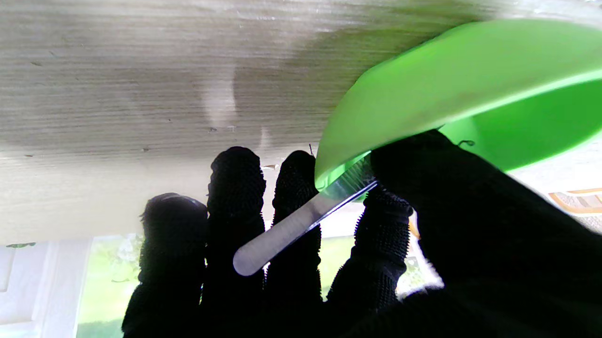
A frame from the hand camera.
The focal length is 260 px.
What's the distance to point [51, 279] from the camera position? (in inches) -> The depth is 14.2 inches.
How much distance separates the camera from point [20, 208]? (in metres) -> The camera is 0.212 metres from point [20, 208].
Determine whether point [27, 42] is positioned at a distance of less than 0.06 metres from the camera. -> Nope.
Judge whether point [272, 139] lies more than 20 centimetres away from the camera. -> Nope.
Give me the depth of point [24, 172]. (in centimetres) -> It's about 15.0 centimetres away.
